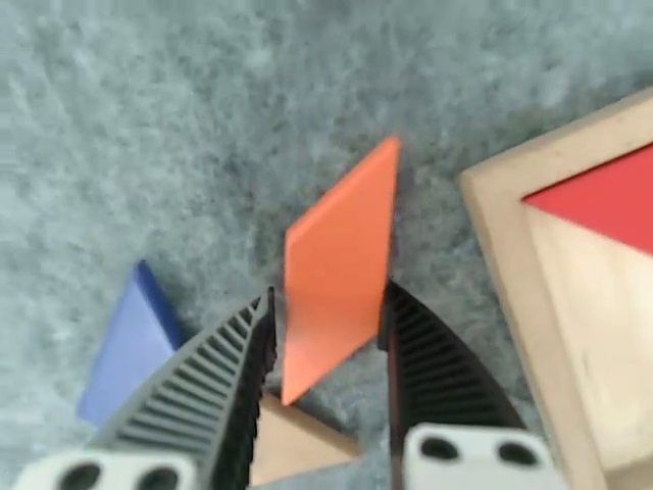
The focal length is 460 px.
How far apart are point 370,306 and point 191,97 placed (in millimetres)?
67

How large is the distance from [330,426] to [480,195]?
0.08 m

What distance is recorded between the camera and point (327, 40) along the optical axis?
106 millimetres

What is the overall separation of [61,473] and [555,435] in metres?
0.12

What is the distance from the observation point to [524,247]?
0.11 m

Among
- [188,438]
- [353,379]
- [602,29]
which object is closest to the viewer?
[188,438]

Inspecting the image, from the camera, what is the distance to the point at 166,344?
0.395ft

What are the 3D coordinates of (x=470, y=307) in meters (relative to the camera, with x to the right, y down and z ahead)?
(0.041, 0.017, 0.128)

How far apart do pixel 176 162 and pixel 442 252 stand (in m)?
0.07

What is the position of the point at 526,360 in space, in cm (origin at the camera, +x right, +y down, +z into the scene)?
(5.4, 3.1, 12.4)

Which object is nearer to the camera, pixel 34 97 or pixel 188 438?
pixel 188 438

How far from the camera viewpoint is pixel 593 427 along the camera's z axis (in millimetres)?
139

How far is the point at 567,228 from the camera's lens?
0.12 meters

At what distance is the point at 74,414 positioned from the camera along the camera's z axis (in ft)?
0.45

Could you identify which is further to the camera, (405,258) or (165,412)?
(405,258)

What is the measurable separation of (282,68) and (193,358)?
6.8 centimetres

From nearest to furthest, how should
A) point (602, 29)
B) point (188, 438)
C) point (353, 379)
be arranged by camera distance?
point (188, 438) → point (602, 29) → point (353, 379)

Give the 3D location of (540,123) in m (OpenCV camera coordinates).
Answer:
(0.052, -0.030, 0.112)

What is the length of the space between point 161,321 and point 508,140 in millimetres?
99

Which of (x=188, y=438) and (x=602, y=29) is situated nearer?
(x=188, y=438)

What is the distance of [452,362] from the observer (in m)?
0.10

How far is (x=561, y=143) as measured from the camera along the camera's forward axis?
10.5cm

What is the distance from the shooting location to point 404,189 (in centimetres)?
11.7
